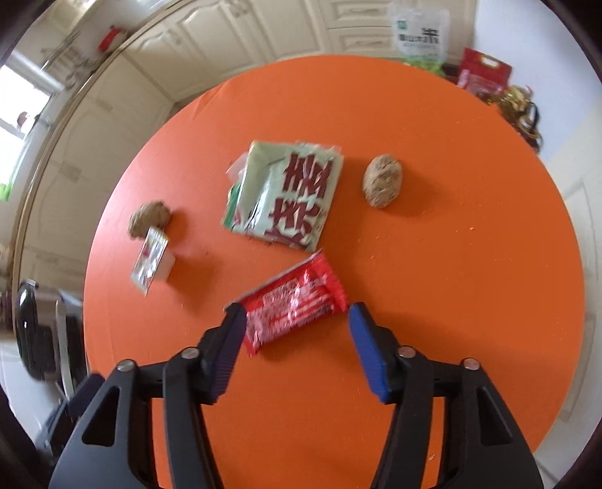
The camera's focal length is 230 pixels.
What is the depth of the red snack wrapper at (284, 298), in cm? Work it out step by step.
Physical size ≈ 3.3 cm
Endpoints: (275, 278), (298, 327)
Size in the image = √((298 - 275)² + (327 - 278)²) = 54 px
Distance from the camera = focal length · physical size / size in the image = 230 · 3.3 / 54 = 14.1 cm
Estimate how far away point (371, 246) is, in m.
0.135
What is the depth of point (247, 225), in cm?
14.7
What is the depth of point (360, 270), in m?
0.134
